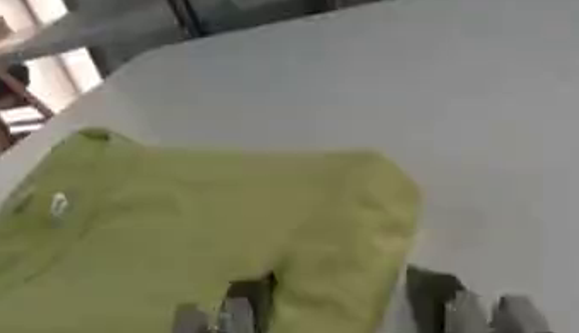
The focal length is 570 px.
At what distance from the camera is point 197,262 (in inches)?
10.97

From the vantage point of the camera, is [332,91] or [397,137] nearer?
[397,137]

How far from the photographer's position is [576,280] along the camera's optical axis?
0.194m

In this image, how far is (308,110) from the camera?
15.98 inches

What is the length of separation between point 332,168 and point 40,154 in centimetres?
38.6

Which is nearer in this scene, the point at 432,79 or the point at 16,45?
the point at 432,79

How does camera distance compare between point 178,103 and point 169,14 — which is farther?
point 169,14

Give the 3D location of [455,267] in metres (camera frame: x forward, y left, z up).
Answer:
(0.224, -0.067, -0.041)

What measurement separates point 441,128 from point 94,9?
1636 millimetres

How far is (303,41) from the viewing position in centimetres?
53.8

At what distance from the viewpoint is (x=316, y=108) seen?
403mm

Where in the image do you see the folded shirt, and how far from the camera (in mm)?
(139, 274), 284 mm

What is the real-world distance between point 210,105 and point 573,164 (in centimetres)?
32.3

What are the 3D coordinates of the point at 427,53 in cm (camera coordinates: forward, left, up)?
(40.3, -10.0, 8.1)

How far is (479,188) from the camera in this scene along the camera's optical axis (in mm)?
258

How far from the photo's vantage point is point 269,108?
0.438 metres

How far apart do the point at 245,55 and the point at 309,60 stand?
11.1 centimetres

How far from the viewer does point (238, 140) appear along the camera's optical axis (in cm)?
41.1
